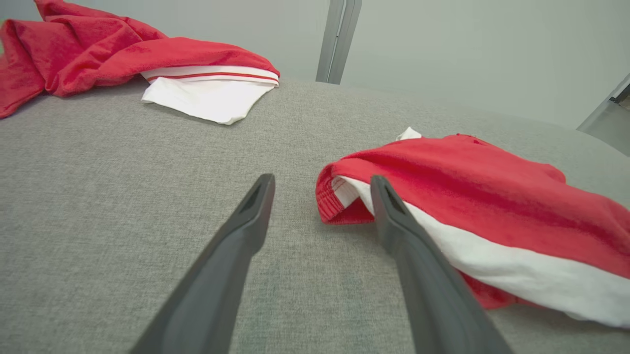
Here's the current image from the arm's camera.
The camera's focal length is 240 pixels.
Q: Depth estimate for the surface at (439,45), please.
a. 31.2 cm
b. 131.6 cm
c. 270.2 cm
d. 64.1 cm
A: d.
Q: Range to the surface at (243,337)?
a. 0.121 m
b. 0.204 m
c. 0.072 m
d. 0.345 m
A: a.
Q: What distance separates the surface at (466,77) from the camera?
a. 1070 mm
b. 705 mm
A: b.
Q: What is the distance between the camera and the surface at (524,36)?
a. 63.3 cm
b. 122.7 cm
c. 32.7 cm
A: a.
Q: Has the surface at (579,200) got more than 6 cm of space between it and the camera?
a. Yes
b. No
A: a.
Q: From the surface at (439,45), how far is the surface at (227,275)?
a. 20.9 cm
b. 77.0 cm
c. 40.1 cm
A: b.
